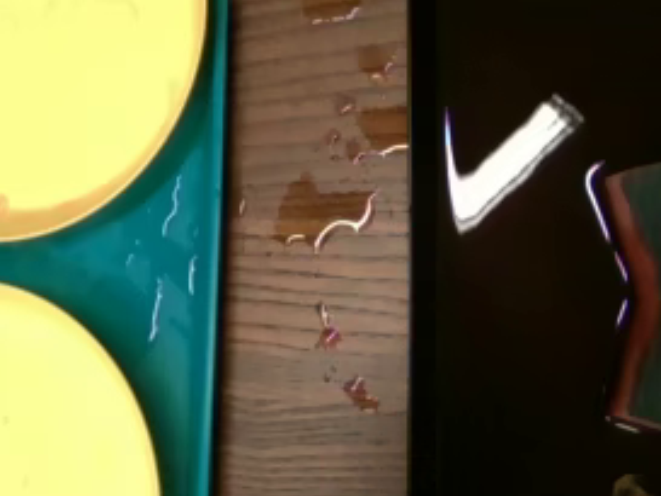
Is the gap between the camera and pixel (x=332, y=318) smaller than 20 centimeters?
No.
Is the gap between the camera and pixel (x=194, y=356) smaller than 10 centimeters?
No.
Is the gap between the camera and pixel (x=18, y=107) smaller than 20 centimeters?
No.
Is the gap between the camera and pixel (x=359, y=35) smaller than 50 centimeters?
Yes.
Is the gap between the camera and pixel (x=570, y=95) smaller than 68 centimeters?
Yes.
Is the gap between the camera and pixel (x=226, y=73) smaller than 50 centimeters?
Yes.
